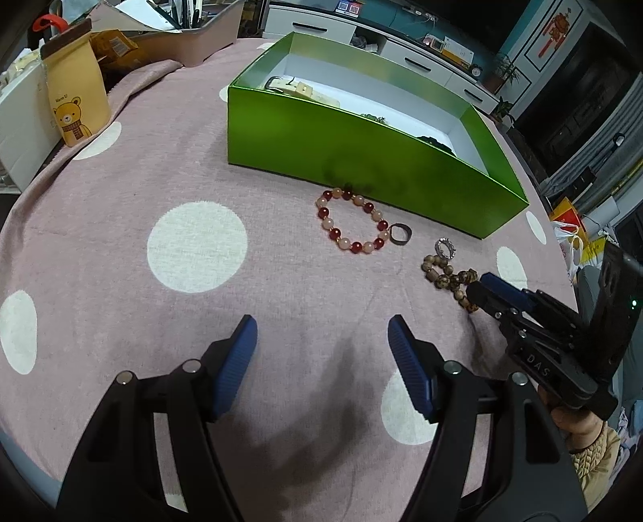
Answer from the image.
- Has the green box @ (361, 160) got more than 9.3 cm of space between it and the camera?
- yes
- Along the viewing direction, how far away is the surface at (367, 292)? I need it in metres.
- The depth is 0.169 m.
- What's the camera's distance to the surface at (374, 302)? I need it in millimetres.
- About 168 mm from the camera.
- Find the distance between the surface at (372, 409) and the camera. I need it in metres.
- The camera is 0.133 m from the surface at (372, 409).
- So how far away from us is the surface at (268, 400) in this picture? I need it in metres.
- Its depth is about 0.121 m.
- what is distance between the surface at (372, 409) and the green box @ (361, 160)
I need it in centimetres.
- My estimate is 17.3 cm.
